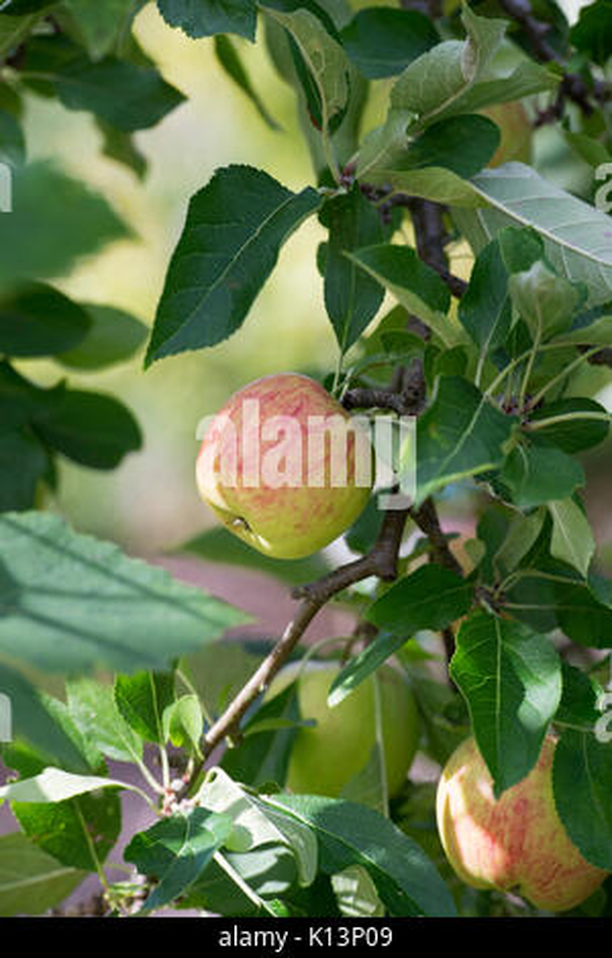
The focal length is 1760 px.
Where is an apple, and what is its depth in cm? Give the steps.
Position in the image: (286, 465)
Opposite edges: (256, 382), (315, 551)
Size in pixels = sqrt((315 - 256)^2 + (551 - 382)^2) = 179 px
Real size: about 6.8 cm
Depth = focal length * real size / size in pixels = 1760 * 6.8 / 179 = 66.9 cm
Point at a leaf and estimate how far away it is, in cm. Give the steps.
Position in the image: (225, 257)
Opposite edges: (149, 363), (272, 180)
Size in pixels = sqrt((272 - 149)^2 + (363 - 180)^2) = 220 px
Real size: about 8.3 cm
Depth = focal length * real size / size in pixels = 1760 * 8.3 / 220 = 66.4 cm
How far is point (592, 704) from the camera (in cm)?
67.6
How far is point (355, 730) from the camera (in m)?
0.803
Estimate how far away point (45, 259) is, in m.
0.399
